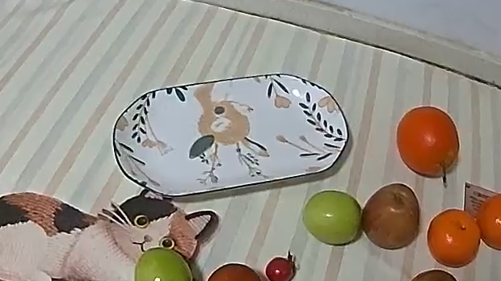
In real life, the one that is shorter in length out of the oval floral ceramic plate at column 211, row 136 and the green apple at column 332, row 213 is the green apple.
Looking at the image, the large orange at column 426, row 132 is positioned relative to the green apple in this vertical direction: up.
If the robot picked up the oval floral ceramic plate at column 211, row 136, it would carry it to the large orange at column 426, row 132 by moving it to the right in the frame.
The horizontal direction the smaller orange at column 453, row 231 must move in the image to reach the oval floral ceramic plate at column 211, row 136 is left.
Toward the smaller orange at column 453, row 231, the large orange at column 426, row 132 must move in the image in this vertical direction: down.
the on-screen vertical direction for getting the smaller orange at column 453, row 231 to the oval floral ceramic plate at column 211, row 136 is up
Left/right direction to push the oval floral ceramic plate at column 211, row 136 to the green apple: right.
